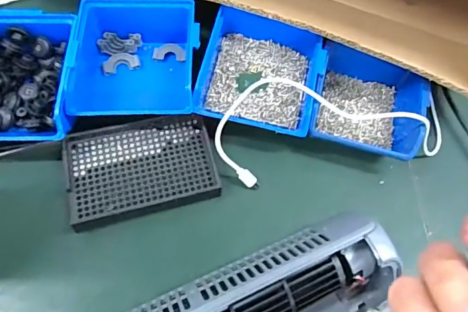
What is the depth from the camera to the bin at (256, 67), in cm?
45.5
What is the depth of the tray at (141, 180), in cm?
41.3
